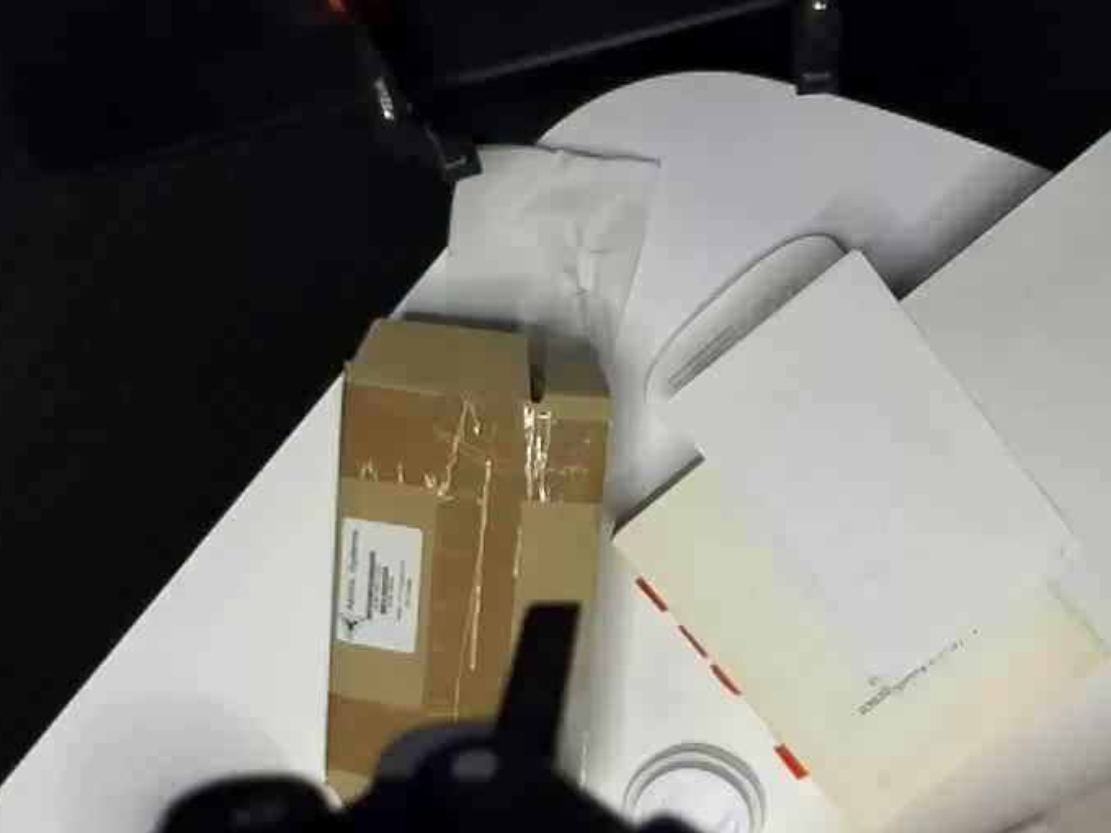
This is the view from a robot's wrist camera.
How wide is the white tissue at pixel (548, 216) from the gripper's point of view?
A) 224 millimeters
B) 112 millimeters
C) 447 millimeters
B) 112 millimeters
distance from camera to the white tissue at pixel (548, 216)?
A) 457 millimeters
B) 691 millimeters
B) 691 millimeters
